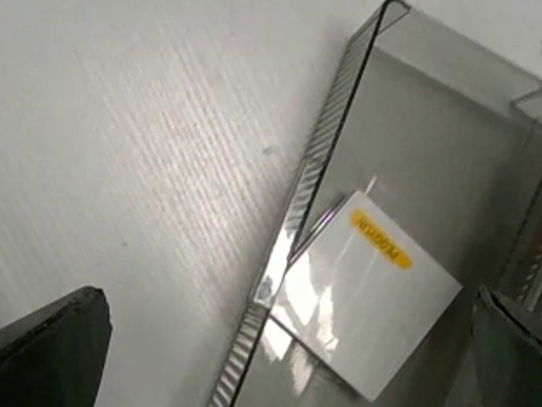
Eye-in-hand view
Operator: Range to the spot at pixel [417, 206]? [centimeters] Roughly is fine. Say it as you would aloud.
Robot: thirty-seven centimetres
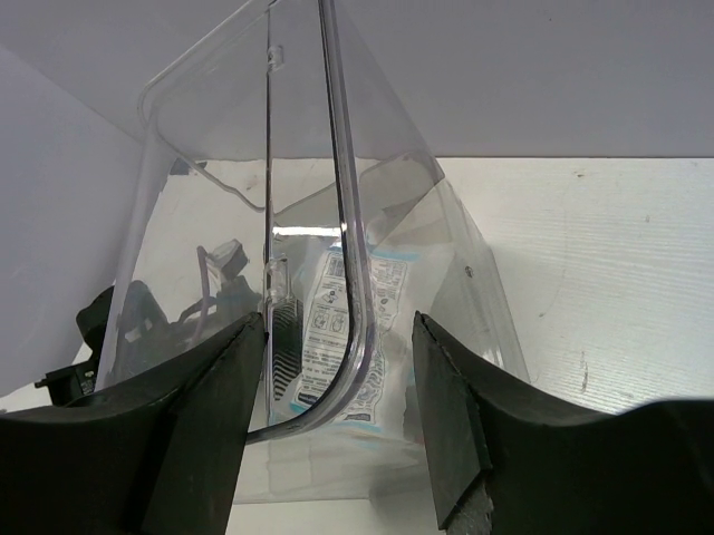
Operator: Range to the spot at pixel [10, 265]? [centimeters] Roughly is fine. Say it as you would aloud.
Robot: seventy-four centimetres
